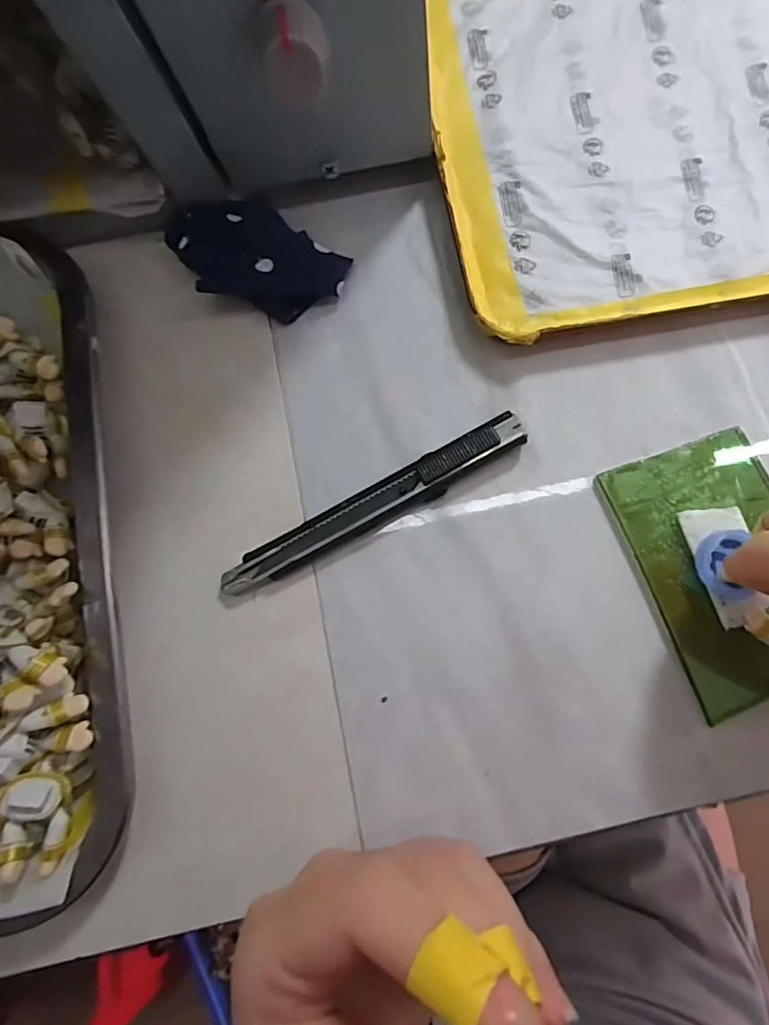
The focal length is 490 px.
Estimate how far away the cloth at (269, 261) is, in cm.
21.6
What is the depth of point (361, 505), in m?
0.20
